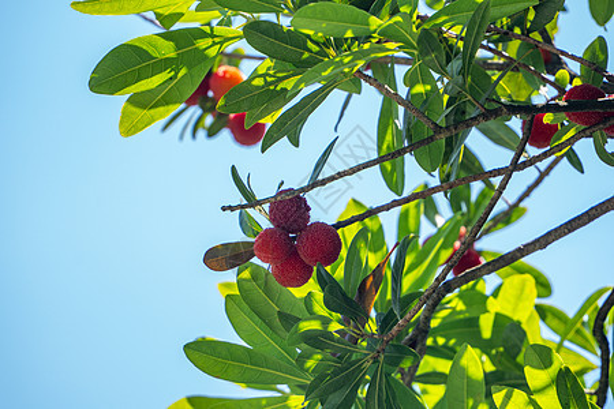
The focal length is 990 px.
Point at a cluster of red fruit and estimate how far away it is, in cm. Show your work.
Position in the image: (295, 241)
Opposite edges: (281, 191), (306, 281)
Span in the image = √((306 - 281)² + (281 - 191)²) = 93 px
Actual span ≈ 5.3 cm
Depth = focal length × actual span / span in the image = 990 × 5.3 / 93 = 56.4 cm
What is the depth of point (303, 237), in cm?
56.2
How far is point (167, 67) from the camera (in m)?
0.590
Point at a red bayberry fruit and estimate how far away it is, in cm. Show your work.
Position in the image: (318, 244)
Opposite edges: (296, 241), (340, 247)
Span in the image = √((340 - 296)² + (247 - 241)²) = 44 px
Actual span ≈ 2.4 cm
Depth = focal length × actual span / span in the image = 990 × 2.4 / 44 = 54.0 cm
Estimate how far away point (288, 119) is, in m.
0.566
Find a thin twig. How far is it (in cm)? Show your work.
Position in the image: (399, 100)
Opposite edges: (356, 71), (441, 128)
Span in the image = √((441 - 356)² + (128 - 71)²) = 102 px
Actual span ≈ 5.7 cm
Depth = focal length × actual span / span in the image = 990 × 5.7 / 102 = 55.3 cm
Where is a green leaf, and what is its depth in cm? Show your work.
Position in the image: (160, 60)
Opposite edges: (89, 83), (240, 34)
Span in the image = √((240 - 89)² + (83 - 34)²) = 159 px
Actual span ≈ 9.4 cm
Depth = focal length × actual span / span in the image = 990 × 9.4 / 159 = 58.5 cm
